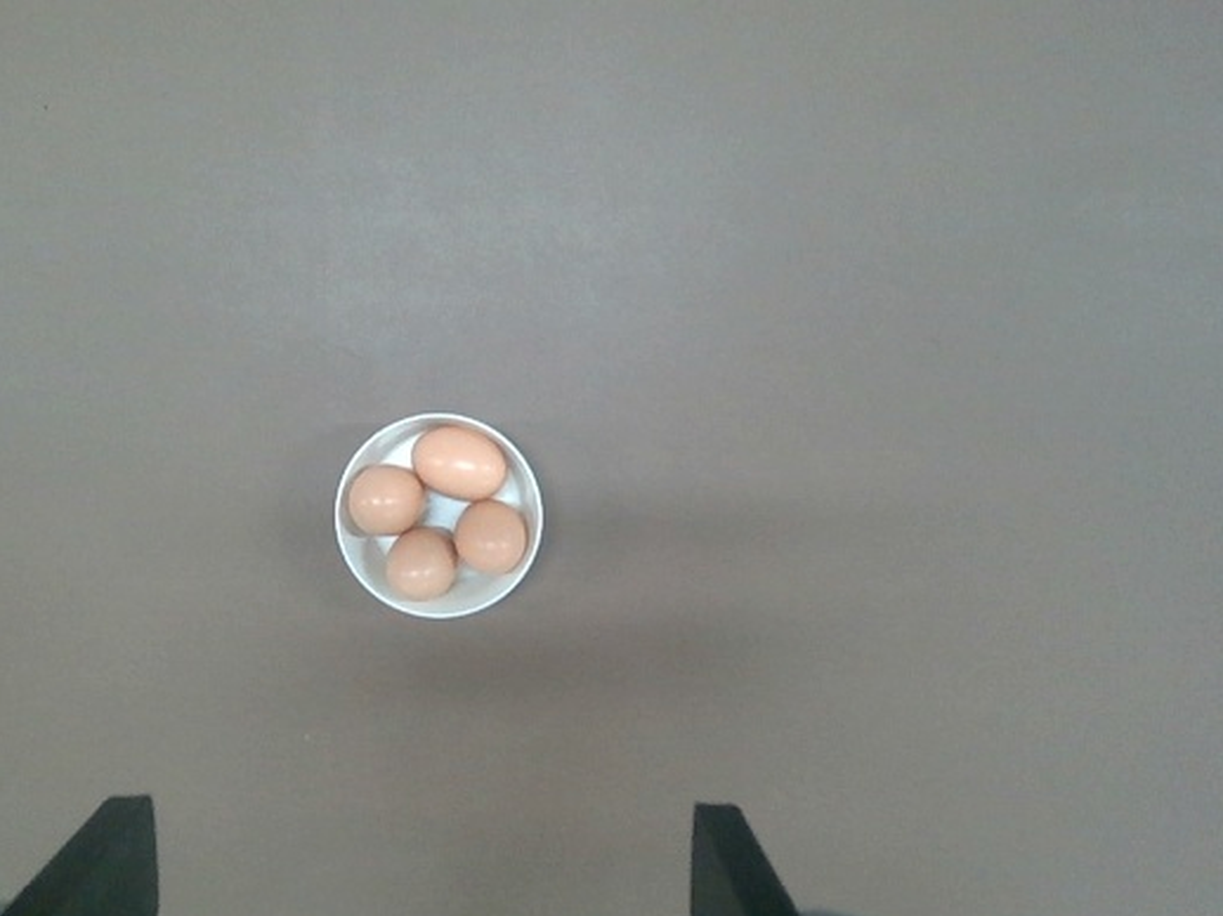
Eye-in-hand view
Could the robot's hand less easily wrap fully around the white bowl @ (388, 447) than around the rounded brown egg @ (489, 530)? Yes.
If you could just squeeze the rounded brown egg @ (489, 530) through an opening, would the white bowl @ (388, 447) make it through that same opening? No.
